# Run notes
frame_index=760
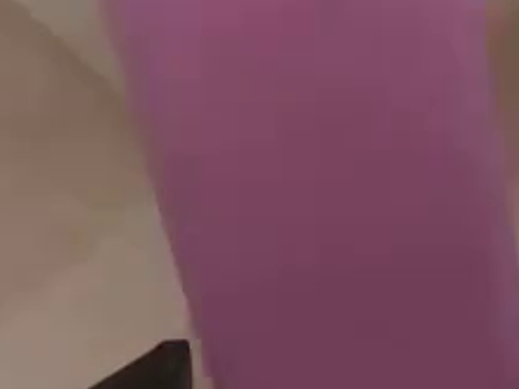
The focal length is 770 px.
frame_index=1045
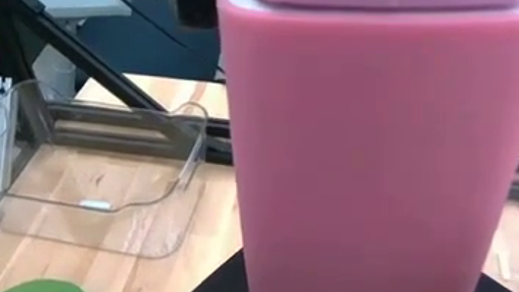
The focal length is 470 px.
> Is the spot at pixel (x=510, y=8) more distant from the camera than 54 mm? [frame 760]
Yes
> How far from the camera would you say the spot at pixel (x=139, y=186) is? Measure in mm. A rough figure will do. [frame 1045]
629 mm
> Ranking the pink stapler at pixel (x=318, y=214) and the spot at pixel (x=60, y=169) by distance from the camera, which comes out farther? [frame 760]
The spot at pixel (x=60, y=169)
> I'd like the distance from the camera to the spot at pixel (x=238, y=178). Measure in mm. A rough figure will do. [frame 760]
70 mm
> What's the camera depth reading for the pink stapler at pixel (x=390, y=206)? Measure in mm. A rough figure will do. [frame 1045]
60 mm
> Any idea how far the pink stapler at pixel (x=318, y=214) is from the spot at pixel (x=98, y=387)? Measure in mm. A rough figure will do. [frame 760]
36 mm
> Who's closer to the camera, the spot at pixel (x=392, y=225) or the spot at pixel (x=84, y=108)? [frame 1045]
The spot at pixel (x=392, y=225)
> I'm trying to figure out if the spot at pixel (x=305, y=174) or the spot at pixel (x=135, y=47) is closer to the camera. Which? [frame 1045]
The spot at pixel (x=305, y=174)
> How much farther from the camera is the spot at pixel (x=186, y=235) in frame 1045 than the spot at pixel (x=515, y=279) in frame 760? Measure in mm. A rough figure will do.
494 mm
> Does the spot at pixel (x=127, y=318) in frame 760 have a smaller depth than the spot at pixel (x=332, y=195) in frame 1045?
No
